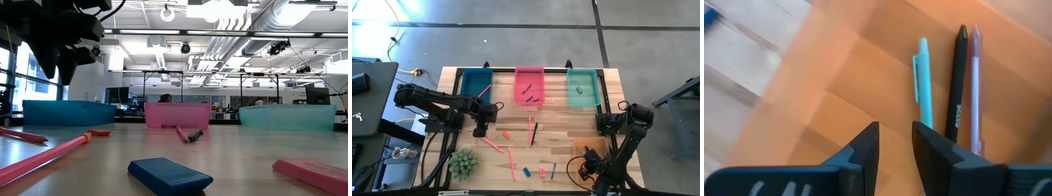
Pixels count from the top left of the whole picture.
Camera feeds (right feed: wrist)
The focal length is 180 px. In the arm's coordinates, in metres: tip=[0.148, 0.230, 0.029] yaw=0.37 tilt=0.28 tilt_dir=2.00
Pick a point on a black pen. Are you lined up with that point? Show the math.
Black pen: pixel (957, 81)
Going straight down, the gripper lands at: (895, 116)
Gap right in the picture ≈ 0.050 m
Gap up in the picture ≈ 0.029 m
Picture right, in the arm's axes = (cos(yaw), sin(yaw)) = (cos(0.37), sin(0.37)) = (0.932, 0.362)
Picture up, in the arm's axes = (-sin(yaw), cos(yaw)) = (-0.362, 0.932)
Move = gap right × picture right + gap up × picture up = 0.050 × (0.932, 0.362) + 0.029 × (-0.362, 0.932) = (0.036, 0.045) m
New position = tip + move = (0.148, 0.230) + (0.036, 0.045) = (0.184, 0.275) m
Length of the move = √(0.036² + 0.045²) = 0.058 m
Lined up (within 0.02 m)? 0.058 ≥ 0.02, so no
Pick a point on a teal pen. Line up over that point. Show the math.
Teal pen: pixel (924, 81)
Going straight down, the gripper lands at: (895, 116)
Gap right in the picture ≈ 0.024 m
Gap up in the picture ≈ 0.029 m
Picture right, in the arm's axes = (cos(yaw), sin(yaw)) = (cos(0.37), sin(0.37)) = (0.932, 0.362)
Picture up, in the arm's axes = (-sin(yaw), cos(yaw)) = (-0.362, 0.932)
Move = gap right × picture right + gap up × picture up = 0.024 × (0.932, 0.362) + 0.029 × (-0.362, 0.932) = (0.012, 0.036) m
New position = tip + move = (0.148, 0.230) + (0.012, 0.036) = (0.160, 0.266) m
Length of the move = √(0.012² + 0.036²) = 0.038 m
Already lined up (within 0.02 m)? 0.038 ≥ 0.02, so no
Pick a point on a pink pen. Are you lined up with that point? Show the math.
Pink pen: pixel (975, 81)
Going straight down, the gripper lands at: (895, 116)
Gap right in the picture ≈ 0.065 m
Gap up in the picture ≈ 0.029 m
Picture right, in the arm's axes = (cos(yaw), sin(yaw)) = (cos(0.37), sin(0.37)) = (0.932, 0.362)
Picture up, in the arm's axes = (-sin(yaw), cos(yaw)) = (-0.362, 0.932)
Move = gap right × picture right + gap up × picture up = 0.065 × (0.932, 0.362) + 0.029 × (-0.362, 0.932) = (0.050, 0.051) m
New position = tip + move = (0.148, 0.230) + (0.050, 0.051) = (0.198, 0.281) m
Length of the move = √(0.050² + 0.051²) = 0.071 m
Lined up (within 0.02 m)? 0.071 ≥ 0.02, so no
